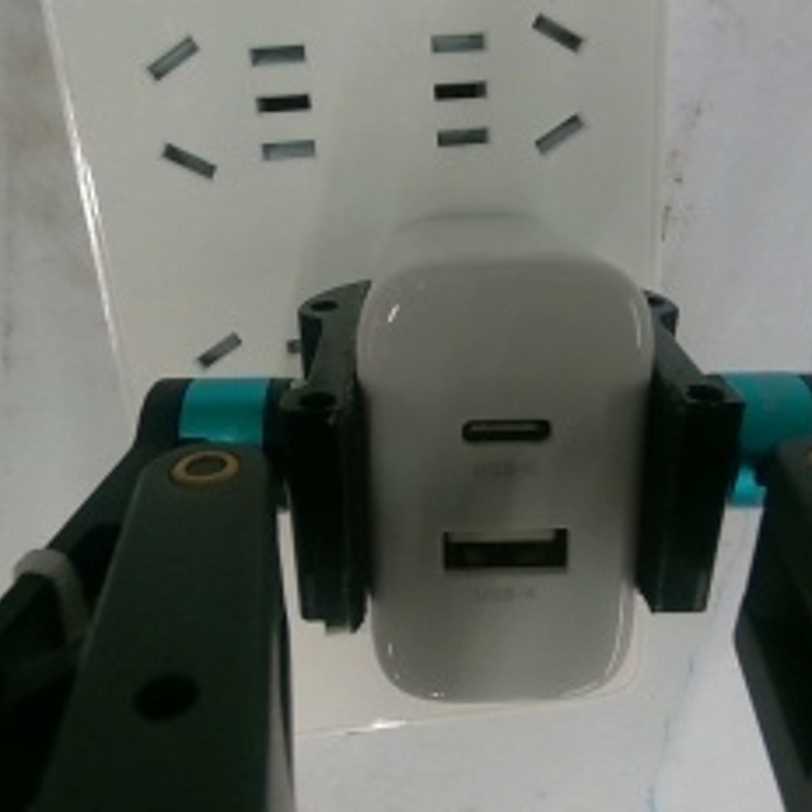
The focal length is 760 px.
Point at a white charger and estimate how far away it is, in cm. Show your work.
Pixel: (505, 327)
Opposite edges: (372, 458), (638, 458)
Span in the image = 638 - 372 = 266 px
Real span ~ 3.1 cm
Distance = focal length * real span / span in the image = 760 * 3.1 / 266 = 8.9 cm
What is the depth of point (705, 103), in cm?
14.1
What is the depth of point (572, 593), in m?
0.092
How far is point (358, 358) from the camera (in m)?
0.087
